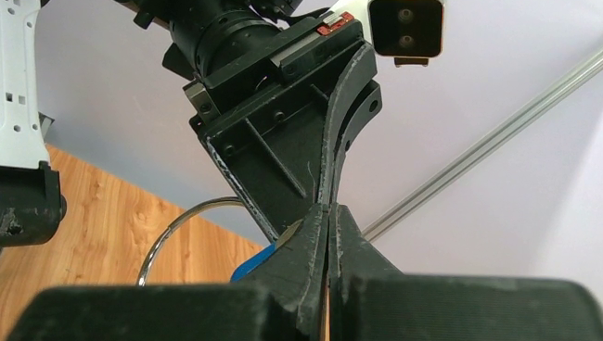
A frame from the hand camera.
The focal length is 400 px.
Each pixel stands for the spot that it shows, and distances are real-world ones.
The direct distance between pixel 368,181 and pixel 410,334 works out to 36.0 in.
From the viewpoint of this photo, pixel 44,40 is 23.4 in away.
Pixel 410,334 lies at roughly 1.2 in from the camera.
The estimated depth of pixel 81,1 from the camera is 22.5 in.
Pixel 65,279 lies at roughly 19.9 in from the camera.
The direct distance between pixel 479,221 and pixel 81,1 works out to 33.4 in.
